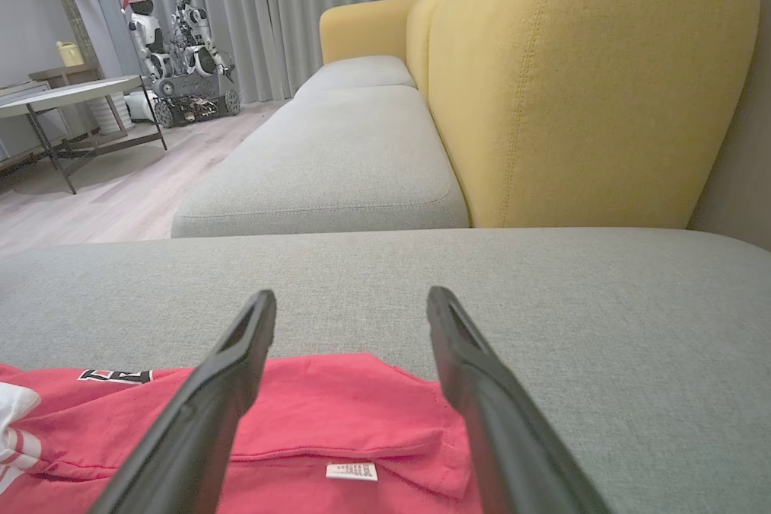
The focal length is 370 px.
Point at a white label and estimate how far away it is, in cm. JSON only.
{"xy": [361, 470], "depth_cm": 20.8}
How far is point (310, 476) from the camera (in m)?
0.21
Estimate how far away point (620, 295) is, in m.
0.33
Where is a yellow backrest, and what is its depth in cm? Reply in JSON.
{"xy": [590, 55], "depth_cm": 44.2}
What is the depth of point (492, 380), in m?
0.08
